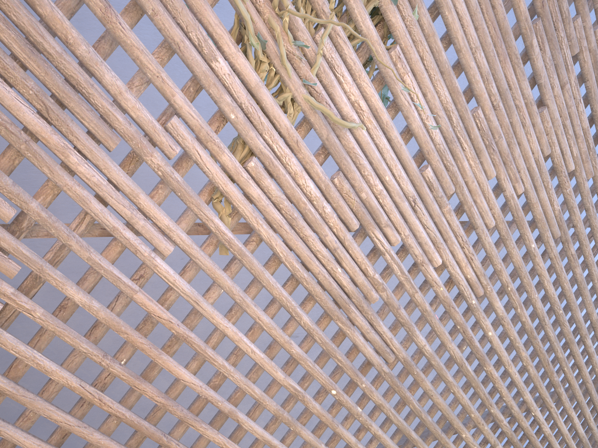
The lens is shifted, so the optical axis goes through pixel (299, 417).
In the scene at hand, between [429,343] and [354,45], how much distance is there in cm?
87

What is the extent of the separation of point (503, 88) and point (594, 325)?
3.71 ft

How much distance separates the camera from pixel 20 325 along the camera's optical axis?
2.24 m

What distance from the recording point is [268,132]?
42.4 inches

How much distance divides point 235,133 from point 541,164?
1462mm

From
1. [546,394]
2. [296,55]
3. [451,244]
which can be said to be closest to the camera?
[296,55]

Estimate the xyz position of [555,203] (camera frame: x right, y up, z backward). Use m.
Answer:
(0.89, 0.75, -1.67)

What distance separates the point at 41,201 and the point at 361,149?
775 millimetres

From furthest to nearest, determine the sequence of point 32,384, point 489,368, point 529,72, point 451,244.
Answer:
point 529,72 → point 32,384 → point 489,368 → point 451,244

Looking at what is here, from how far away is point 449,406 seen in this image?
1848 mm

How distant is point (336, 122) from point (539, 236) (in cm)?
105

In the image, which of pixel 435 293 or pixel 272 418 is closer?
pixel 272 418

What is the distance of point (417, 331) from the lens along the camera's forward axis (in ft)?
5.00

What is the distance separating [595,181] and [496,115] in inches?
24.4

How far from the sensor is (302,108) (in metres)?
1.11

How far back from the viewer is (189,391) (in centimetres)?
271

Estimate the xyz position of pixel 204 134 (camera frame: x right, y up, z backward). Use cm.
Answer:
(-20, 59, -101)

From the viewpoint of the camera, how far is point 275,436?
3.06 m

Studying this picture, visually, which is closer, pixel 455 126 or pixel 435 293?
pixel 455 126

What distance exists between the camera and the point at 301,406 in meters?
3.06

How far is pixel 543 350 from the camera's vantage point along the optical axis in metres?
1.93

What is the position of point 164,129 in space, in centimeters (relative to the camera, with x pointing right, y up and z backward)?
(-27, 58, -97)
